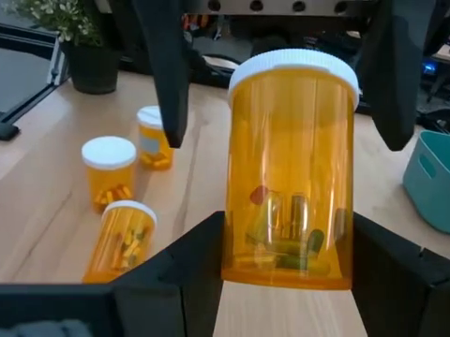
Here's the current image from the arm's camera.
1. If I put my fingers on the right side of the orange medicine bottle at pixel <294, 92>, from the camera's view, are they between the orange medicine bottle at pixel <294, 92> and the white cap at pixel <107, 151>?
no
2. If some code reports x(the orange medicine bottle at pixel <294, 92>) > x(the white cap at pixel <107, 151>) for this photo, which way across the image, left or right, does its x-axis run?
right
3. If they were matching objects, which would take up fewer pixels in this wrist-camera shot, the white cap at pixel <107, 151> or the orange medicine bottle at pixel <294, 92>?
the white cap
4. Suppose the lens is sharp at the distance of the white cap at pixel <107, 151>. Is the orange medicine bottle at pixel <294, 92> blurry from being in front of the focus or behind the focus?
in front of the focus
